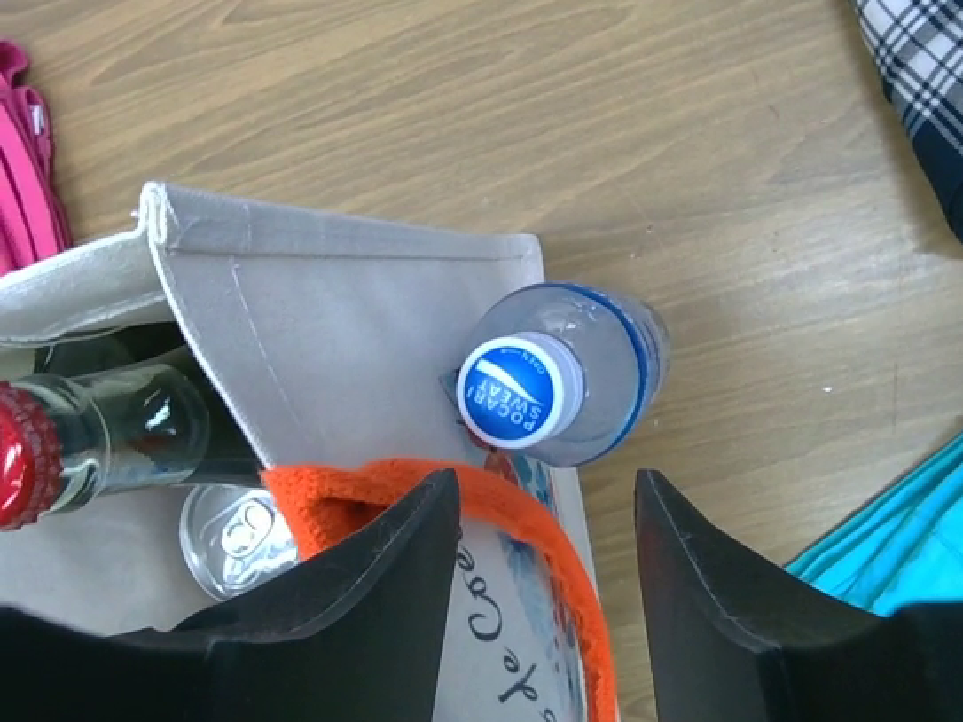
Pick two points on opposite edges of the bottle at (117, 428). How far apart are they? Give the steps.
Actual span ≈ 2.5 cm
Edges: (107, 371), (128, 488)
Apparent span = √((128 - 107)² + (488 - 371)²) = 119 px
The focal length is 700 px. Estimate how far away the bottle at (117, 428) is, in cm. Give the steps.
Depth = focal length × actual span / apparent span = 700 × 2.5 / 119 = 14.7 cm
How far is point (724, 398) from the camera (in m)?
0.374
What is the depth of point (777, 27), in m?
0.348
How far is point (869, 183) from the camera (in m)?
0.347
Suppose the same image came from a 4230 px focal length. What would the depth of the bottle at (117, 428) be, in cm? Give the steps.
Depth = focal length × actual span / apparent span = 4230 × 2.5 / 119 = 88.9 cm
